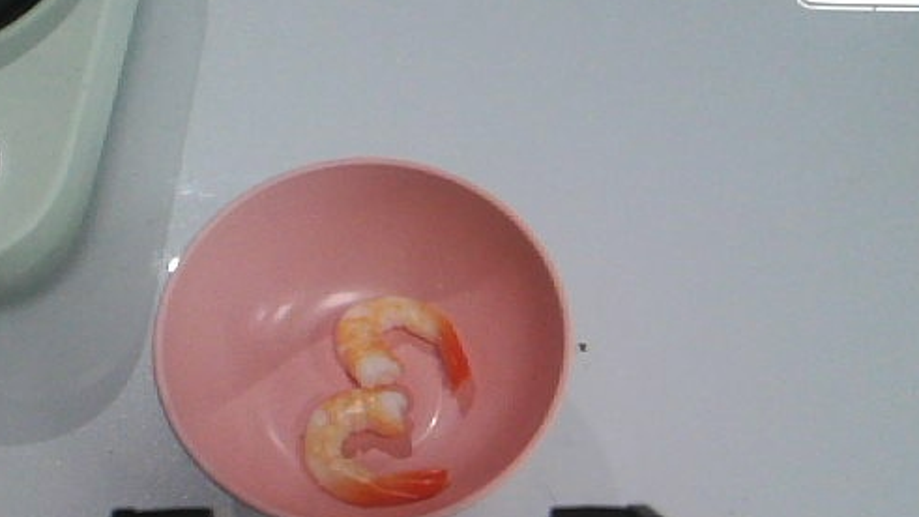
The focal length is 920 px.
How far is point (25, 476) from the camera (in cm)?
34.2
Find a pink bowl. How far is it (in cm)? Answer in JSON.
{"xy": [326, 236], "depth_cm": 34.0}
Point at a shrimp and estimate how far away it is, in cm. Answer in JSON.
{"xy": [356, 411], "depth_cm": 32.9}
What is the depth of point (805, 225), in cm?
37.7
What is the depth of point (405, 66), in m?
0.426
